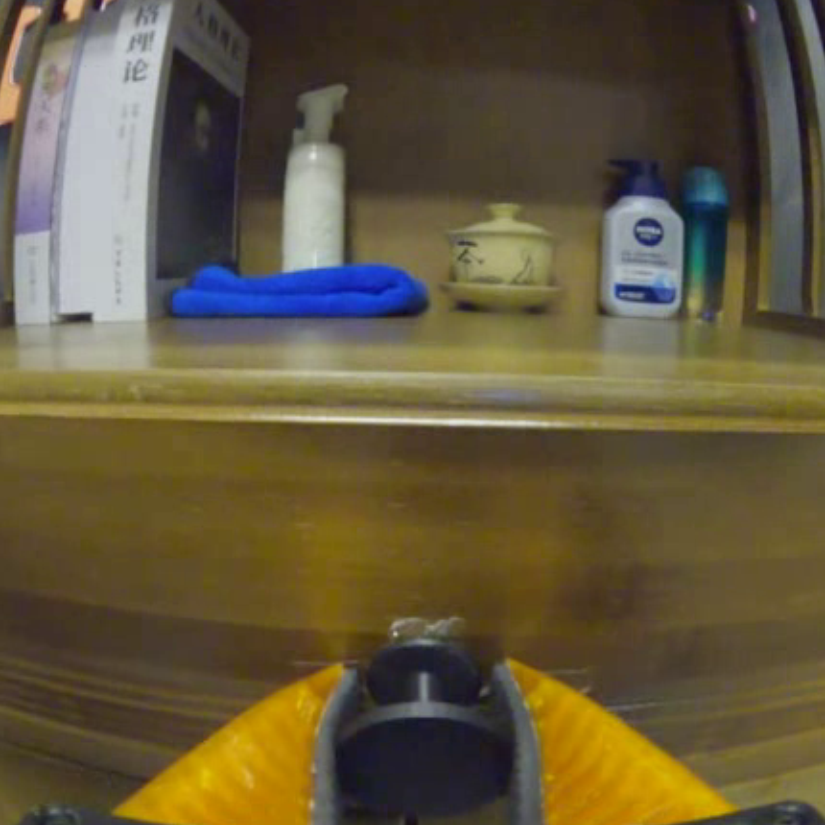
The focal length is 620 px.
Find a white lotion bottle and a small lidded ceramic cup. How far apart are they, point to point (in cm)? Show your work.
White lotion bottle: pixel (643, 244), depth ≈ 42.2 cm
Small lidded ceramic cup: pixel (501, 252), depth ≈ 38.7 cm
Offset across the image ≈ 11.4 cm
Depth offset = 42.2 - 38.7 = 3.5 cm
Distance = √(offset across the image² + depth offset²) = √(11.4² + 3.5²) = 11.9 cm
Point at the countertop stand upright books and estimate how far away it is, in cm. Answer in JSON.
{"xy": [131, 142], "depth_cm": 28.5}
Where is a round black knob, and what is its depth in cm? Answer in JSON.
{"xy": [421, 728], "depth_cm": 10.4}
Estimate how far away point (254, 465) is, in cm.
13.3
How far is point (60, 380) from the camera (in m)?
0.14
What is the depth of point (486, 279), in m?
0.40
